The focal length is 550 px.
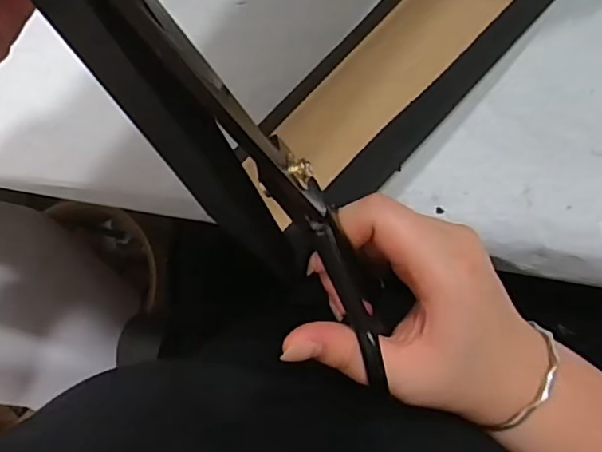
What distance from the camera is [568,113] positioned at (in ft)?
1.274

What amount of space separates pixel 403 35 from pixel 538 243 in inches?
6.60

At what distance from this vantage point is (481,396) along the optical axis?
272 millimetres

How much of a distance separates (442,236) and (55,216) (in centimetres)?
81.3

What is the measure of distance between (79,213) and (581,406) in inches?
32.68

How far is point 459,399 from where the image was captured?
0.268 meters

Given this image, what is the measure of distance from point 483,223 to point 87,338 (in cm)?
58.2

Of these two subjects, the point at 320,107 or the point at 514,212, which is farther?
the point at 514,212

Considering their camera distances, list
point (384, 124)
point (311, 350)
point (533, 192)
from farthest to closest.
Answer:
point (533, 192) → point (384, 124) → point (311, 350)

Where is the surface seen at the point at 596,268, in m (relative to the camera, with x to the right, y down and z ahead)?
(0.197, 0.029, 0.390)

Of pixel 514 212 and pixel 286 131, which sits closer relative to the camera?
pixel 286 131

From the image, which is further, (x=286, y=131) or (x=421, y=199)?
(x=421, y=199)

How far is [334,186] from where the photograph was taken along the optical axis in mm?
313

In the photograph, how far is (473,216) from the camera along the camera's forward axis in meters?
0.392

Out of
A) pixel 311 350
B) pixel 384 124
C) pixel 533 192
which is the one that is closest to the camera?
pixel 311 350

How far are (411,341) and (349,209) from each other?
0.067m

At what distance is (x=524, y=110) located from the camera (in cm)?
39.1

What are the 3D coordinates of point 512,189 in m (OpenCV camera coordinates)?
(0.142, -0.025, 0.389)

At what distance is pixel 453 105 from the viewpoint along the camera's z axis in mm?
395

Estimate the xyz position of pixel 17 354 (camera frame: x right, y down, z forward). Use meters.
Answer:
(-0.379, 0.171, 0.698)

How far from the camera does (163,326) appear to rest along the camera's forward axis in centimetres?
60.3

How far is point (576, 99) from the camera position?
1.269 feet

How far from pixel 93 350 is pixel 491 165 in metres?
0.588
